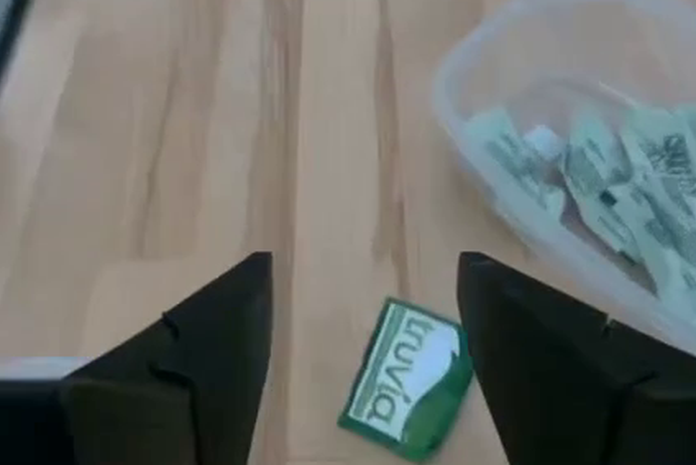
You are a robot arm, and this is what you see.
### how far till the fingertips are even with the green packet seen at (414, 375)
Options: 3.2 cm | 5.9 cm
5.9 cm

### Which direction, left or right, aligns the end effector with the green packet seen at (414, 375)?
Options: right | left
right

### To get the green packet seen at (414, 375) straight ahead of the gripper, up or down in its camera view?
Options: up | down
down

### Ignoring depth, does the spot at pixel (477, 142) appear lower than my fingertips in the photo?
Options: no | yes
no

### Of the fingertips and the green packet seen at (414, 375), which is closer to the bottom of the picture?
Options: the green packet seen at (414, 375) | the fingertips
the green packet seen at (414, 375)

